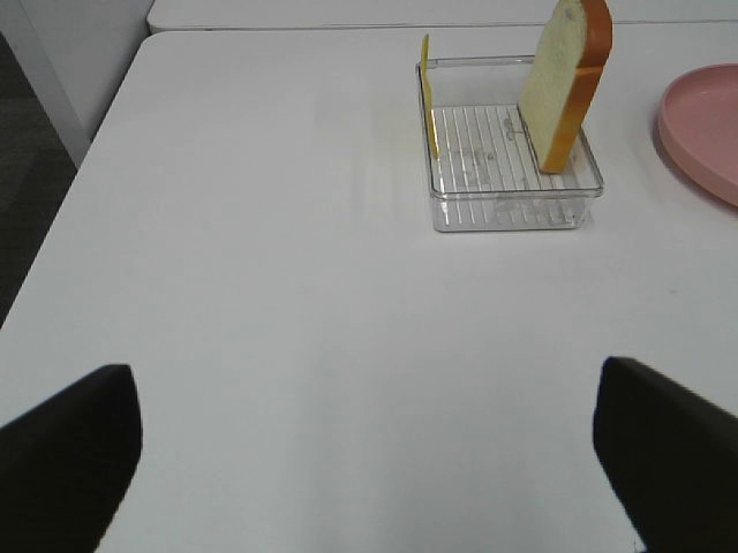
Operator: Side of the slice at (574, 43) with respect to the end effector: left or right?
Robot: Right.
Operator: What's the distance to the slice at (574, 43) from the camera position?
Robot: 44.8 centimetres.
